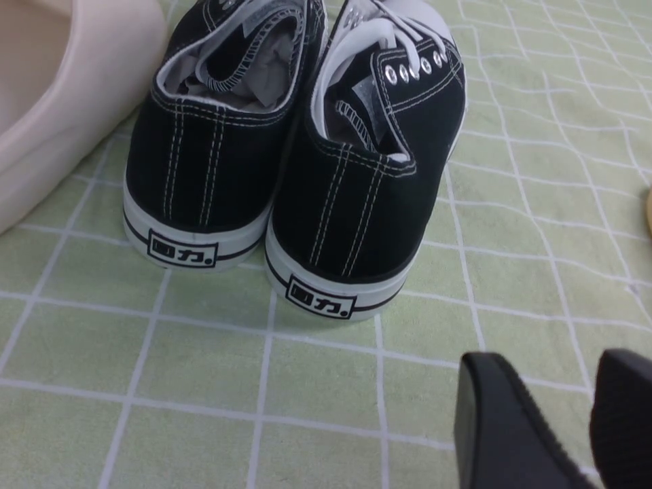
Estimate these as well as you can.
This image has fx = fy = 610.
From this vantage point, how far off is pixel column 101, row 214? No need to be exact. Close to 0.29 metres.
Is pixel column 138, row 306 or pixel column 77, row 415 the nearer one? Pixel column 77, row 415 is nearer.
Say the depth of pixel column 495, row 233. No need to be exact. It's about 0.36 metres away.
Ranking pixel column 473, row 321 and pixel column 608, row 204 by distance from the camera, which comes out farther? Pixel column 608, row 204, by depth.
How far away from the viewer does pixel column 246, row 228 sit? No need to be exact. 0.27 metres or so.
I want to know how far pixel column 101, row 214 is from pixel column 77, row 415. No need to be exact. I'd say 0.11 metres.
